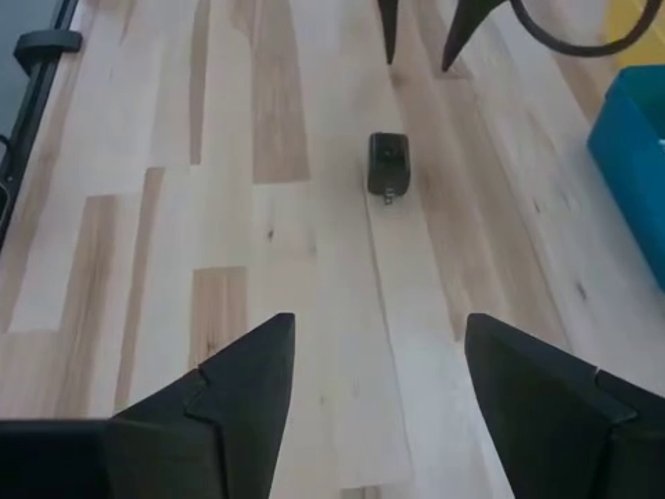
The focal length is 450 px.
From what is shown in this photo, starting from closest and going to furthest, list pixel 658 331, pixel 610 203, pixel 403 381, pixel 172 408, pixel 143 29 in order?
1. pixel 172 408
2. pixel 403 381
3. pixel 658 331
4. pixel 610 203
5. pixel 143 29

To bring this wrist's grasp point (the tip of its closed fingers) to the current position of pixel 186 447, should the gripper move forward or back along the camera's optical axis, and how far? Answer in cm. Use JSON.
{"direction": "back", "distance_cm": 6.0}

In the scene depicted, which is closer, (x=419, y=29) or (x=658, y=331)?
(x=658, y=331)

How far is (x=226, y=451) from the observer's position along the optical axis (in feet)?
0.199

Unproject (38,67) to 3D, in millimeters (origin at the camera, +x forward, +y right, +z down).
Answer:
(438, -287, -177)

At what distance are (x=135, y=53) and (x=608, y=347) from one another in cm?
49.2

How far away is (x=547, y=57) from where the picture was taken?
46.3 cm

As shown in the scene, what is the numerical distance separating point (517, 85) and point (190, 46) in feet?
1.086

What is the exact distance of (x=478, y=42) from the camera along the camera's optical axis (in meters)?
0.473

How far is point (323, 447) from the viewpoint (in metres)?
0.268

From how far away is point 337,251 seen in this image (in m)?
0.339

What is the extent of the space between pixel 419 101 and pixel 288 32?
0.164 metres

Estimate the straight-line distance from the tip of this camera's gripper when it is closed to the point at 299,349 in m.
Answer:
0.199

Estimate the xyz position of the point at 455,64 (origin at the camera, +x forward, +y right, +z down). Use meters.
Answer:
(0.454, 0.125, -0.188)

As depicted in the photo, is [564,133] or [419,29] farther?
[419,29]

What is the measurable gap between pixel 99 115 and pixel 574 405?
1.458 ft

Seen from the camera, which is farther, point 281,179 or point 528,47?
point 528,47

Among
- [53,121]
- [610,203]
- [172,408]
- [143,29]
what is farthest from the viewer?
[143,29]

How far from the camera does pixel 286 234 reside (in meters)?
0.345

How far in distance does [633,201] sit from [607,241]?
37 millimetres

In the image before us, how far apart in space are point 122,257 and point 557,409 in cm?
32.5

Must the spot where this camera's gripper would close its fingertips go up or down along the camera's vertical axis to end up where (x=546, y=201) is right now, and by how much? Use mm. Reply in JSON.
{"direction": "up", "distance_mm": 59}

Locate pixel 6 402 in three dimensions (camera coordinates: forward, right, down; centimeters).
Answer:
(27.7, -20.2, 9.5)

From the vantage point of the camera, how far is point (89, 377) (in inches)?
11.26

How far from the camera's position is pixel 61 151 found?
15.08 inches

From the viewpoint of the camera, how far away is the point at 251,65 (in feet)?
1.461

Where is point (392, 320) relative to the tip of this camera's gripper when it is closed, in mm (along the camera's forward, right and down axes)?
(202, 30, 30)
